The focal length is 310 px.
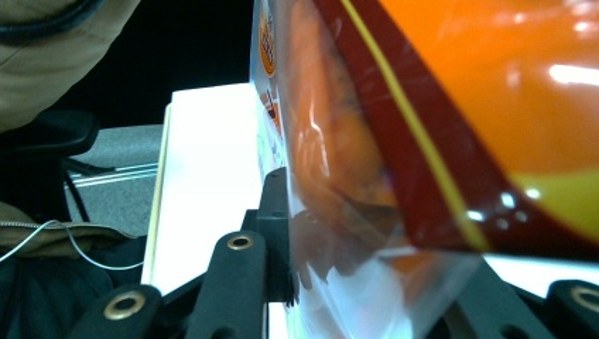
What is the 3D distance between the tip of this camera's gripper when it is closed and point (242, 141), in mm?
295

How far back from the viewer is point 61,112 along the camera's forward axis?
41.6 cm

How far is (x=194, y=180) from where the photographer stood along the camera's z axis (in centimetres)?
34.2

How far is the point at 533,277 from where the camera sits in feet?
0.83

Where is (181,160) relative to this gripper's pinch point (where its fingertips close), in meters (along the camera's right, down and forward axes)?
(-0.149, -0.017, 0.255)

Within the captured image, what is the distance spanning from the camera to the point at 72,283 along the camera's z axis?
31.5 cm

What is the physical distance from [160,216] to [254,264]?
0.887 feet

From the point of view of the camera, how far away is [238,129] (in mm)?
414

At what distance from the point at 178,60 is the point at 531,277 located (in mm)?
1262

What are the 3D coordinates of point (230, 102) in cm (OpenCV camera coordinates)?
(-10.3, -10.2, 46.6)

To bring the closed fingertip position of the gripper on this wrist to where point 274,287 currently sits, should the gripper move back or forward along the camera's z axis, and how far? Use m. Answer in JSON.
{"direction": "back", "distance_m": 0.034}

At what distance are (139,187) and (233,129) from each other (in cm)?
101.8

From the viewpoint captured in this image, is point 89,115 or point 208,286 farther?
point 89,115

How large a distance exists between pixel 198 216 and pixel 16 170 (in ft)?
0.88

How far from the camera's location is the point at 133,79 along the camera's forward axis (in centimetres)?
123.4

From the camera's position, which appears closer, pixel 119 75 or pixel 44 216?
pixel 44 216

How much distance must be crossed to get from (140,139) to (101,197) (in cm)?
37.3

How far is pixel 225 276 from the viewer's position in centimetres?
6.3

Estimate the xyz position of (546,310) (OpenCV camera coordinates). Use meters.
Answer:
(0.050, 0.028, 0.062)

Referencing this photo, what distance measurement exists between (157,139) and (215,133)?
48.01 inches

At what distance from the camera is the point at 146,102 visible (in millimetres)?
1307

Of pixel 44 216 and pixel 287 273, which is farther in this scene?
pixel 44 216

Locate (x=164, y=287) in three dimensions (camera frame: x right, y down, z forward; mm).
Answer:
(-109, 96, 247)

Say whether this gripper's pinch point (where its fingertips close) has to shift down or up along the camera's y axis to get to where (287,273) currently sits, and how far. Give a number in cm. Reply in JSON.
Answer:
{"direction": "down", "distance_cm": 2.1}

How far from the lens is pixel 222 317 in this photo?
5.4 cm

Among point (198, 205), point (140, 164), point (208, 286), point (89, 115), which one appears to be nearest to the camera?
point (208, 286)

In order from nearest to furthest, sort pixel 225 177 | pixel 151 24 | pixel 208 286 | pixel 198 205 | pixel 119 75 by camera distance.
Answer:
1. pixel 208 286
2. pixel 198 205
3. pixel 225 177
4. pixel 151 24
5. pixel 119 75
